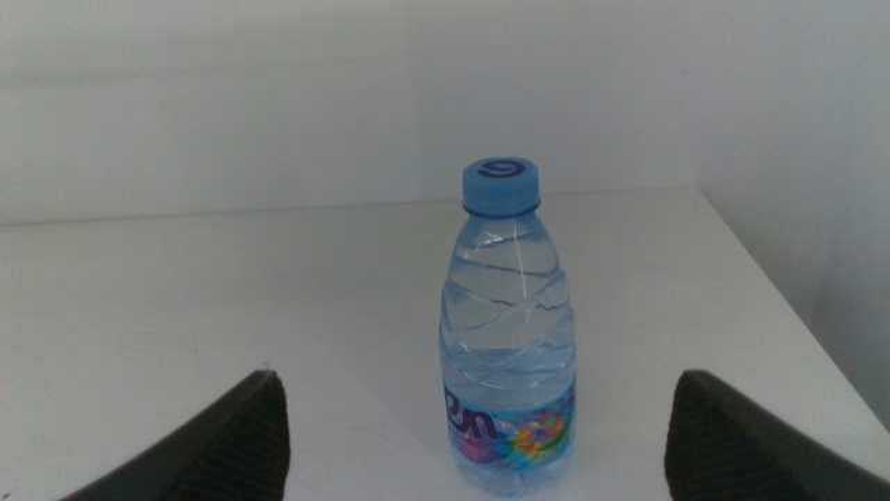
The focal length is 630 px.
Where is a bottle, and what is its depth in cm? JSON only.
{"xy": [508, 317], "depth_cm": 26.5}
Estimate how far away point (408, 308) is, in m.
0.472
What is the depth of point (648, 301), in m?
0.466
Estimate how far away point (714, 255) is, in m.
0.521
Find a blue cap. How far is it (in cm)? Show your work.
Pixel: (502, 194)
Edges: (463, 187), (538, 187)
Size in pixels = 538 − 463 = 75 px
Real size ≈ 3.0 cm
Distance from the camera = focal length × real size / size in pixels = 630 × 3.0 / 75 = 25.2 cm
